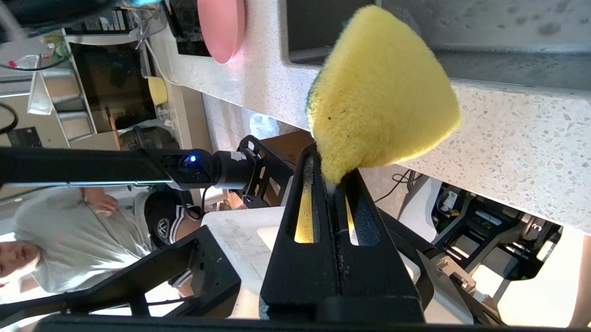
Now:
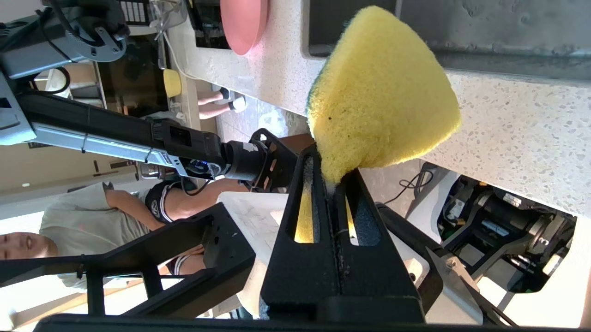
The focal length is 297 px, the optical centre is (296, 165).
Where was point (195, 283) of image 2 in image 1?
[182, 314]
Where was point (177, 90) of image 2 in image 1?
[164, 97]
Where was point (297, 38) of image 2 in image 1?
[276, 46]
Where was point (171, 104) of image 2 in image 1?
[159, 111]
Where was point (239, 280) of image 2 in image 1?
[227, 307]
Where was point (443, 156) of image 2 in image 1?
[426, 164]
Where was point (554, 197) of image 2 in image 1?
[536, 206]
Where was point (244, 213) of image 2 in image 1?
[229, 235]
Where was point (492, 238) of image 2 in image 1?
[486, 228]
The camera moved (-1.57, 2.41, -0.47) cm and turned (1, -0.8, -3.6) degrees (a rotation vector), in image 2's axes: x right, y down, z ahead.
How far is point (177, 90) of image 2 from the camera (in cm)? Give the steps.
In image 1: (164, 97)
Lens distortion: small
Without the rotation = (164, 97) rotated by (-1, 0.8, 3.6) degrees = (174, 95)
Shift in y = 95 − 90 = 5 px, too small to triangulate
Depth by eye ≈ 131.8 cm
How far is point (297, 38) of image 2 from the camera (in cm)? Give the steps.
In image 1: (276, 46)
Lens distortion: small
Without the rotation = (276, 46) rotated by (-1, 0.8, 3.6) degrees = (288, 51)
Shift in y = 51 − 38 = 13 px
Pixels from centre = 51 − 165 = -114 px
Depth = (focal length × move down − pixels from centre × move ahead) / shift = (297 × 2.41 − (-114) × (-0.47)) / 13 = (715.77 − 53.58) / 13 = 662.19 / 13 = 50.9 cm
